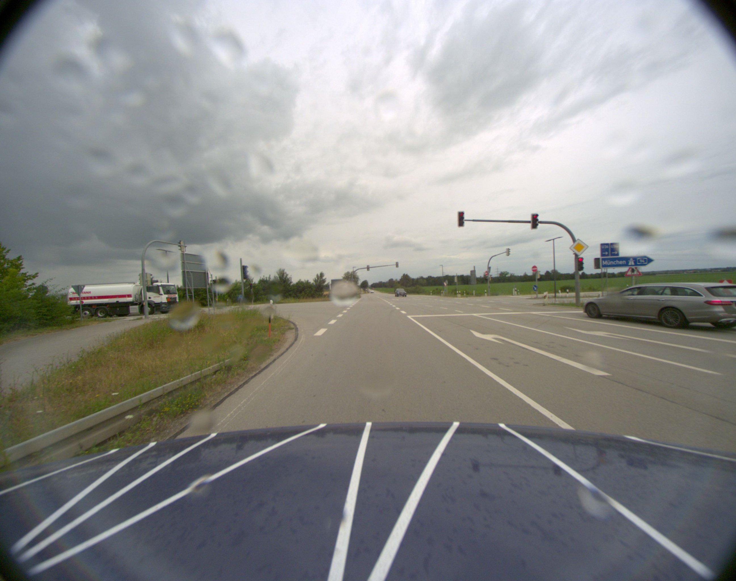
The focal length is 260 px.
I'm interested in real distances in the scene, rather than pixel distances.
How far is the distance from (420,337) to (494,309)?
37.7 ft

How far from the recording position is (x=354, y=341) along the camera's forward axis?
8191 millimetres

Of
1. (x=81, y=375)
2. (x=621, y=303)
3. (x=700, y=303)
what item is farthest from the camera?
(x=621, y=303)

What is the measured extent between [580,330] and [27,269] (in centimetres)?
2888

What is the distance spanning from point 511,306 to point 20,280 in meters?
30.8

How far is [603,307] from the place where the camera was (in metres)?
10.8

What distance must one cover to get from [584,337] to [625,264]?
47.1 ft

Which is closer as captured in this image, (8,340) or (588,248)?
(8,340)

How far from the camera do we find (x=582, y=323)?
34.6ft

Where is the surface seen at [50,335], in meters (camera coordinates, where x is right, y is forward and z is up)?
(-16.26, 13.16, -2.13)

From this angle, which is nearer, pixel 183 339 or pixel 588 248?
pixel 183 339

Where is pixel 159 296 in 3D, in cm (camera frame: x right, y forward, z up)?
(-1959, 2410, -33)

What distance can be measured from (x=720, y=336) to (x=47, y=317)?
29.0 meters

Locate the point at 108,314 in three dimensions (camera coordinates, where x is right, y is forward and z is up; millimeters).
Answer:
(-23955, 23714, -1915)

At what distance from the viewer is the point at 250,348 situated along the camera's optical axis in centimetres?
743

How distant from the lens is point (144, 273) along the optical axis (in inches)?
734

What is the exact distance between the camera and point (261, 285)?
149ft

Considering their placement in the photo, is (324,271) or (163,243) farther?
(324,271)

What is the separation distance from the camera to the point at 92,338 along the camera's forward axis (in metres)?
11.2

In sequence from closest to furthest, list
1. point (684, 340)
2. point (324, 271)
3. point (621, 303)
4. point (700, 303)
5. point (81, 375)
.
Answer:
point (81, 375) → point (684, 340) → point (700, 303) → point (621, 303) → point (324, 271)

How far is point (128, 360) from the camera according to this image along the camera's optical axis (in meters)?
6.02

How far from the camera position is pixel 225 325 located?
11402 mm

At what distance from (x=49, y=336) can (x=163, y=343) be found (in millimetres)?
11026
